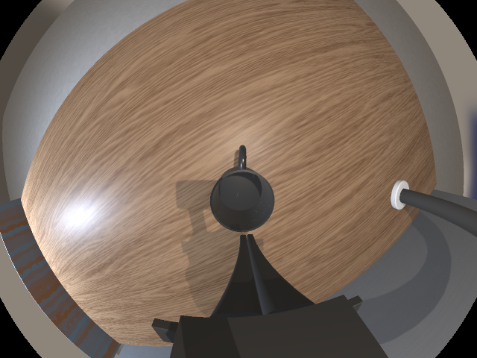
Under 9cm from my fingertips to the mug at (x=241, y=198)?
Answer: No
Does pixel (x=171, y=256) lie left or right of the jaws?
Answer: Left
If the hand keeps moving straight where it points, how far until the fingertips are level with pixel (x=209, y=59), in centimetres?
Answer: 18.6cm
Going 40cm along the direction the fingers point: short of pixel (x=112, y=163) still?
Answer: No
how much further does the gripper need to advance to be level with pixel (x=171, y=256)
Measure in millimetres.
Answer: 169mm
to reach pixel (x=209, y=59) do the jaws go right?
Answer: No
